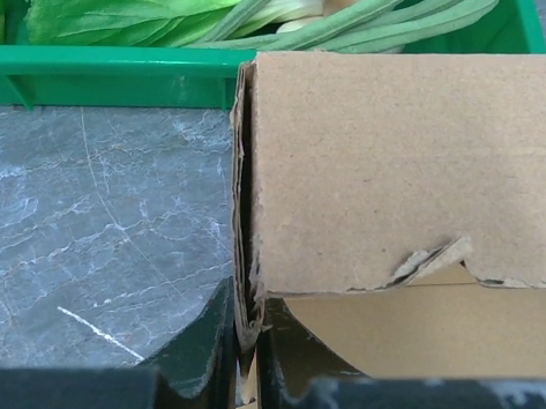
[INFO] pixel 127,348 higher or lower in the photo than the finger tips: lower
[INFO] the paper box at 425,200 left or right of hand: right
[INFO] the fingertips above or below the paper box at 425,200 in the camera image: below
